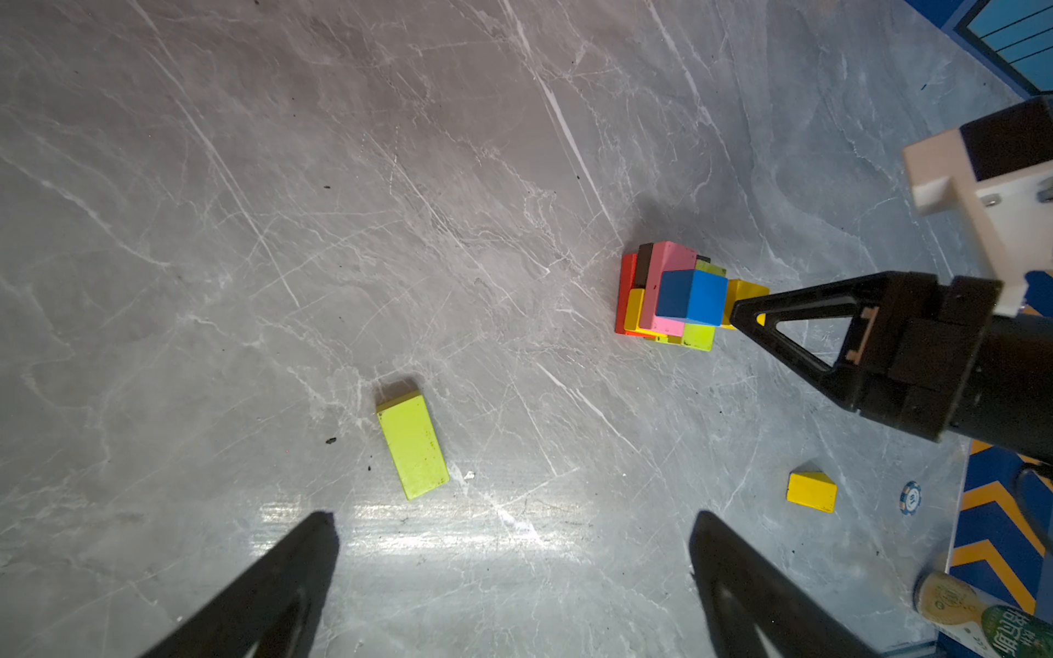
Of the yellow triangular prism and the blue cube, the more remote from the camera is the yellow triangular prism.
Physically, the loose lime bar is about 6.3 centimeters in length.
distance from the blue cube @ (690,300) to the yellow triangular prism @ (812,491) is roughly 30.1 centimeters
